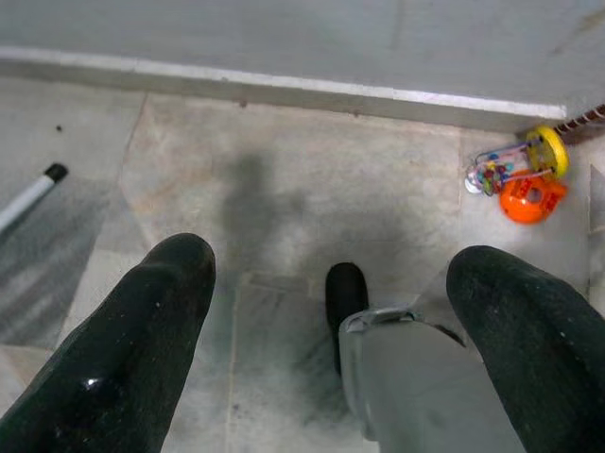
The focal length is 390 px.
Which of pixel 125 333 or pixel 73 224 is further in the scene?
pixel 73 224

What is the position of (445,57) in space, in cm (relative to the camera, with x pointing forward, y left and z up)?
(45.3, -16.9, 20.5)

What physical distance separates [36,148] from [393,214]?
2.144 feet

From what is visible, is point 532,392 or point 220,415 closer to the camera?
point 532,392

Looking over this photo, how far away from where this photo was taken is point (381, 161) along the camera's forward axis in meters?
0.66

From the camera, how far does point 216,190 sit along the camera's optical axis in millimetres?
677

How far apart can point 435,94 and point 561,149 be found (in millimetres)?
199

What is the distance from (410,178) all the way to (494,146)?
0.498ft

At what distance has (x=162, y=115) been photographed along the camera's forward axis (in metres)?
0.69

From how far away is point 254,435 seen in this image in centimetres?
63.7

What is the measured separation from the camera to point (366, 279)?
2.160 ft

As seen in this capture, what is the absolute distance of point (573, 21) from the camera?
359mm

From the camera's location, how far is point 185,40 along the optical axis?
0.50m

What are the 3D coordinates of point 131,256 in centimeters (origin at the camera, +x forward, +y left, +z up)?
(67.1, 30.5, -4.9)

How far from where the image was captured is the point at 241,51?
0.51 meters

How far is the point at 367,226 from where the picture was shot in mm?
661

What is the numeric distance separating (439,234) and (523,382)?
0.61m

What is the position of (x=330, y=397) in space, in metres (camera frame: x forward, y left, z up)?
(0.636, -0.043, -0.283)

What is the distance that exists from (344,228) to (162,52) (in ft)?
1.29

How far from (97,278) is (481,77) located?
684 mm
